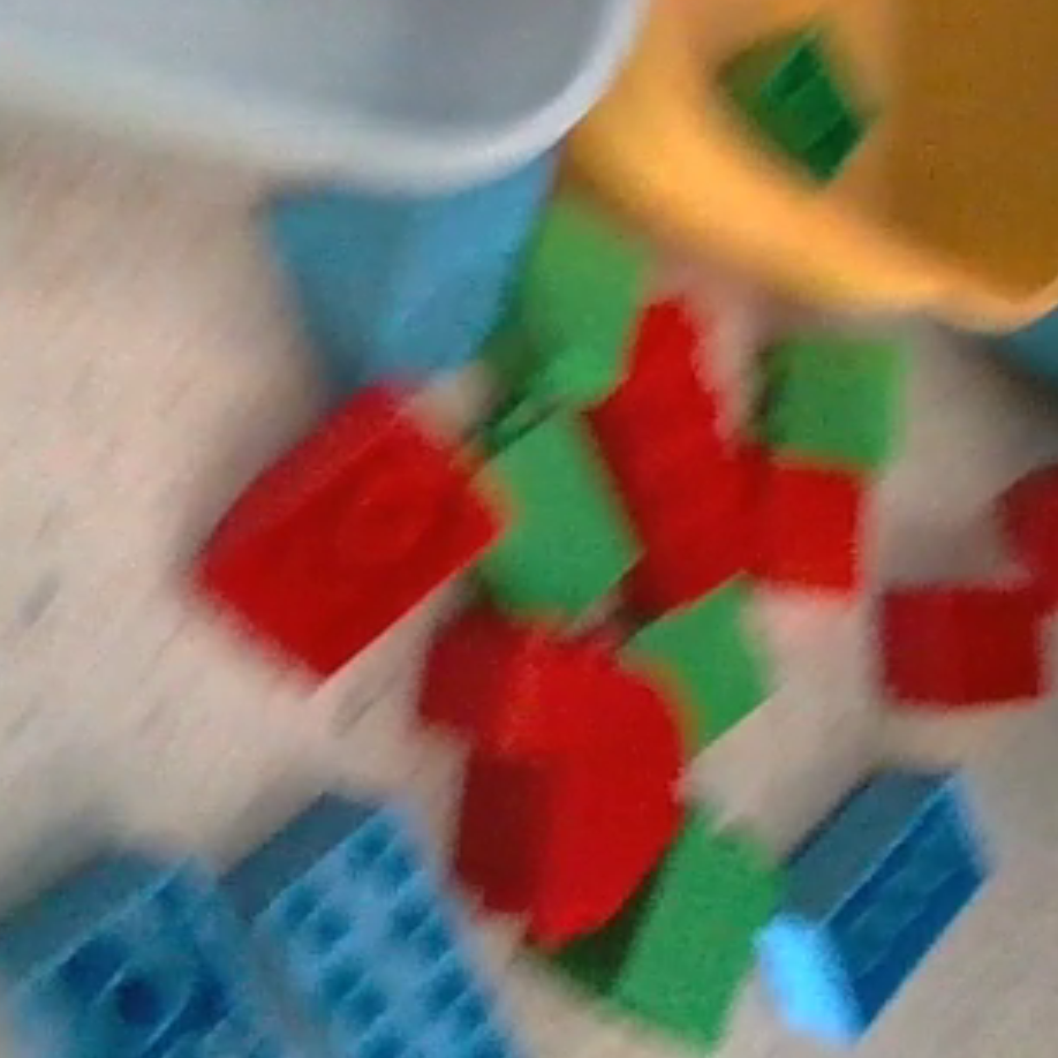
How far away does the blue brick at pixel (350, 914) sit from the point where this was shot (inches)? About 9.0 in
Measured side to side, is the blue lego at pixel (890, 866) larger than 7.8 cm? Nope
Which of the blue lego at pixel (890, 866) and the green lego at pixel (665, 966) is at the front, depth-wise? The green lego
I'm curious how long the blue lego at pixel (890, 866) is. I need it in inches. About 2.8 in
